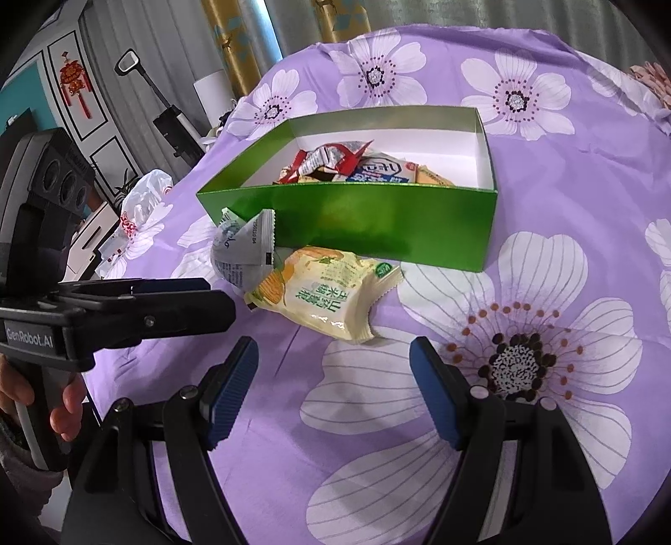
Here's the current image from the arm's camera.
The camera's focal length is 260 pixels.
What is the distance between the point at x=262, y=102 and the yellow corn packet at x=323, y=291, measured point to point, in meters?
That's roughly 0.657 m.
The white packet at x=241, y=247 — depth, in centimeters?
Roughly 18.9 cm.
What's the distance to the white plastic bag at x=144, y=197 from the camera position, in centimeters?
Looks like 64.6 cm.
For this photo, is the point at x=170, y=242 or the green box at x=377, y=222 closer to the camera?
The green box at x=377, y=222 sits closer.
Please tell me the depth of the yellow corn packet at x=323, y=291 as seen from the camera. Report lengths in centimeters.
It's roughly 15.9 cm from the lens.
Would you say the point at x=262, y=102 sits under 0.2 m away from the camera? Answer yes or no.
No.
